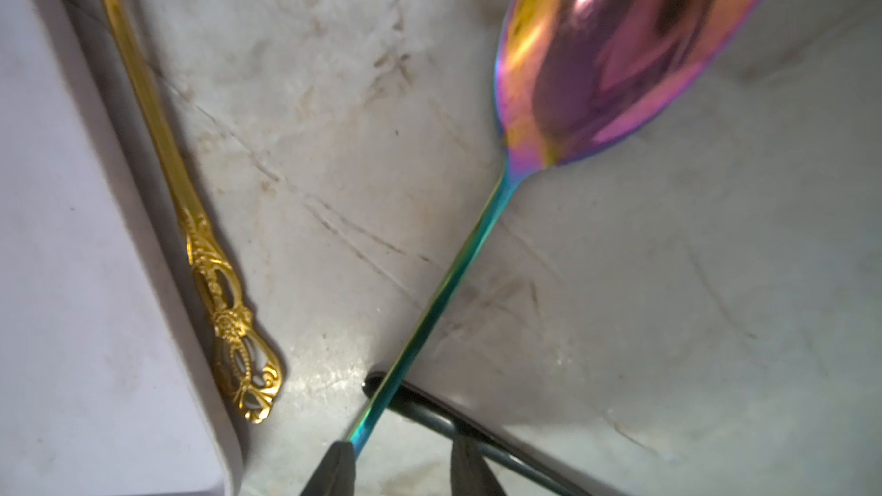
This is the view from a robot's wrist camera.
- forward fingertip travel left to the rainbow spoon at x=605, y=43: 0.6 cm
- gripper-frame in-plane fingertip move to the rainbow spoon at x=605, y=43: right: 3.5 cm; up: 9.5 cm
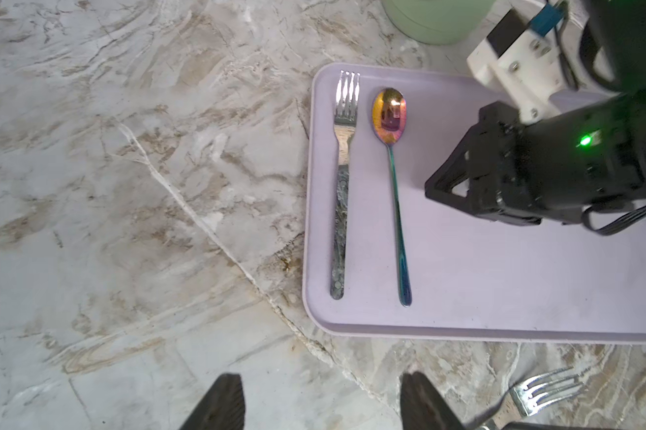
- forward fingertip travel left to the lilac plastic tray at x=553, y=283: 19.4 cm
